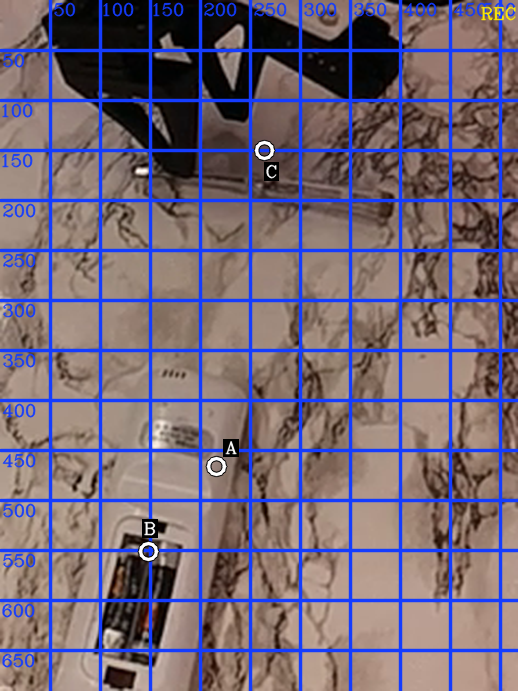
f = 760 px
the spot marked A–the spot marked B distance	4 centimetres
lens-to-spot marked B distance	26 centimetres
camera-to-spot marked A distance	28 centimetres
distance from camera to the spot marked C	40 centimetres
